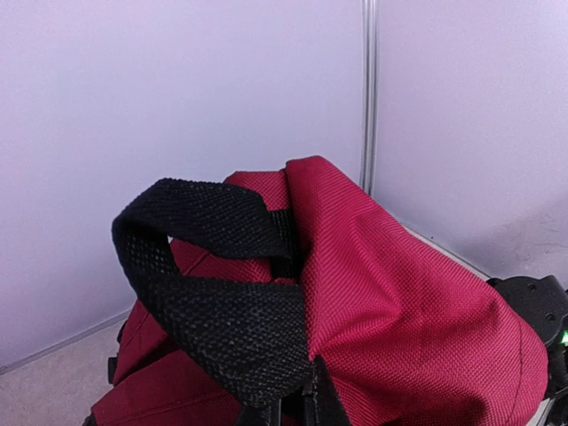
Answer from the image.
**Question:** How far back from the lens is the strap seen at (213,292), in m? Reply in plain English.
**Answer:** Looks like 0.067m.

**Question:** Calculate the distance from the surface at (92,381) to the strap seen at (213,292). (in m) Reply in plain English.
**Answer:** Estimated: 0.620m.

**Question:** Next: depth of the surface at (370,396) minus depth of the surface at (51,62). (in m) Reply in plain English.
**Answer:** Looks like -0.268m.

